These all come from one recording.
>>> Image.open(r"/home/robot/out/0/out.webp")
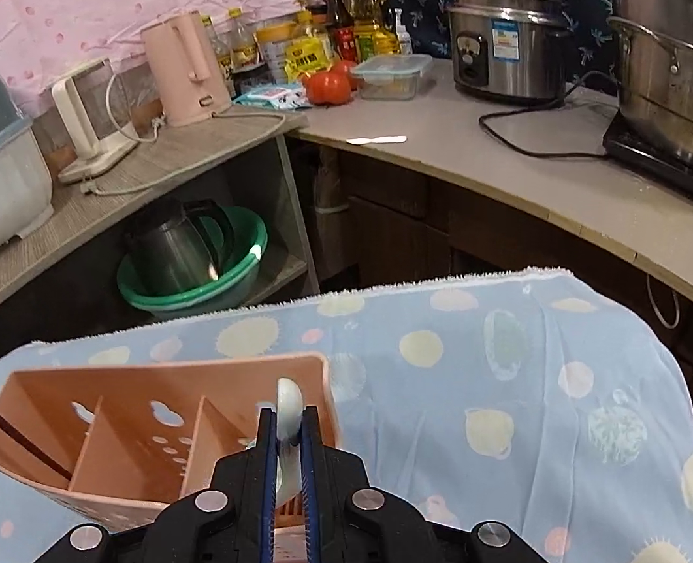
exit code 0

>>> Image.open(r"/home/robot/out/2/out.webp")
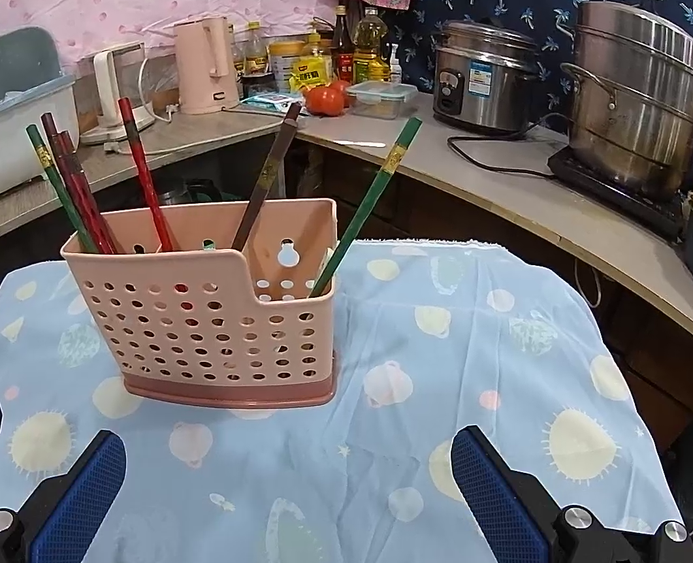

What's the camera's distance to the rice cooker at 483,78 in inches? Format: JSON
{"estimate_in": 30.7}

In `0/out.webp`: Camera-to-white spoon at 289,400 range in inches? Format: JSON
{"estimate_in": 4.8}

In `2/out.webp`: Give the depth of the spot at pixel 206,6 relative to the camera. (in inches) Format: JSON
{"estimate_in": 34.4}

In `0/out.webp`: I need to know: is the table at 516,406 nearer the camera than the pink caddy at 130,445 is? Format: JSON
{"estimate": false}

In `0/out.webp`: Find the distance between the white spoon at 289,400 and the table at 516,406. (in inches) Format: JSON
{"estimate_in": 8.0}

